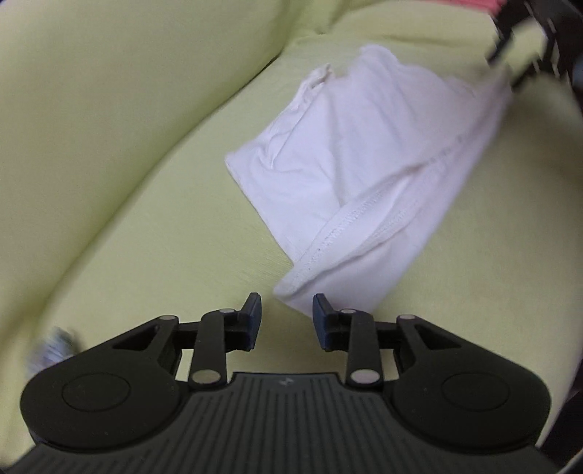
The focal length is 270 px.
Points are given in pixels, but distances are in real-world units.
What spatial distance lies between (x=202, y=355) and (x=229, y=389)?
1.8 cm

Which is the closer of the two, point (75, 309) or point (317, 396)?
point (317, 396)

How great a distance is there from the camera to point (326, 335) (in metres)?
0.106

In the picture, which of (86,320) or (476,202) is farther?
(86,320)

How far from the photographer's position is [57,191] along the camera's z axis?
0.929ft

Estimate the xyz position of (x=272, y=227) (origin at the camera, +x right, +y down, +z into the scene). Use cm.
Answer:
(-1.4, -0.8, 26.6)

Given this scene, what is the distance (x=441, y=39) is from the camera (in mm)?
387

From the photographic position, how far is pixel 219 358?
6.9 centimetres

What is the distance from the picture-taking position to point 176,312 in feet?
0.869

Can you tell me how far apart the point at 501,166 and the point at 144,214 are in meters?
0.486

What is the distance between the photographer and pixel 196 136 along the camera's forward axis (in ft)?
1.470

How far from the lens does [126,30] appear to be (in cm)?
25.4

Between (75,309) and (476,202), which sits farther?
(75,309)

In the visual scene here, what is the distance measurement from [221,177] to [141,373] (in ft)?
1.069

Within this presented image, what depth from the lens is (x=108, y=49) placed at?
25.1 centimetres

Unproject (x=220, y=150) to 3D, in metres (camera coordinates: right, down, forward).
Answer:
(-0.101, -0.129, 0.394)

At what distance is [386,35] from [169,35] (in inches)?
17.83
